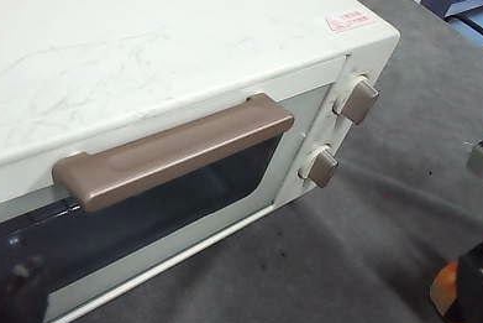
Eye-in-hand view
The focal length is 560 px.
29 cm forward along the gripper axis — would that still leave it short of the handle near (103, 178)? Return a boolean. False
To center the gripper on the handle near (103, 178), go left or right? Going by the photo, left.
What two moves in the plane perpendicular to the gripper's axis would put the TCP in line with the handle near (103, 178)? It's 6.7 cm left and 3.1 cm down in the gripper's frame.
